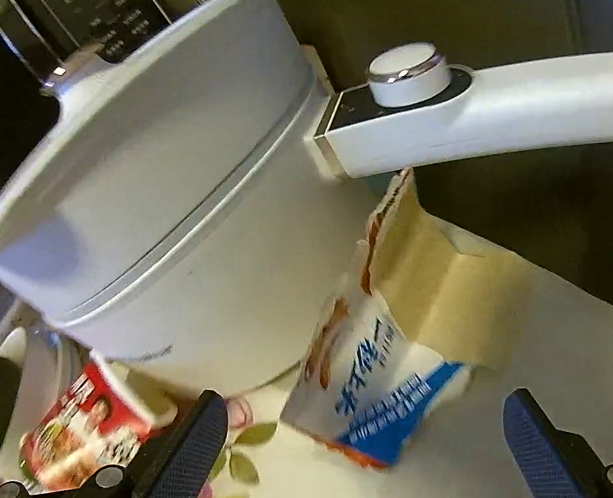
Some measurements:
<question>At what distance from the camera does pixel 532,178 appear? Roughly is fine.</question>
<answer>~32 centimetres</answer>
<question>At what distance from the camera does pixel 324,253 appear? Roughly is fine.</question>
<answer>~20 centimetres</answer>
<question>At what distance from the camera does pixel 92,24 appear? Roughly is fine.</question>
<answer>~27 centimetres</answer>
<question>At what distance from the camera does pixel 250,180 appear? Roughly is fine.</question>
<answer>~16 centimetres</answer>
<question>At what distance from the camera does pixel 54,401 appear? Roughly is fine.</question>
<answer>~28 centimetres</answer>
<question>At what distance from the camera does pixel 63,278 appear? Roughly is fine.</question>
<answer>~14 centimetres</answer>
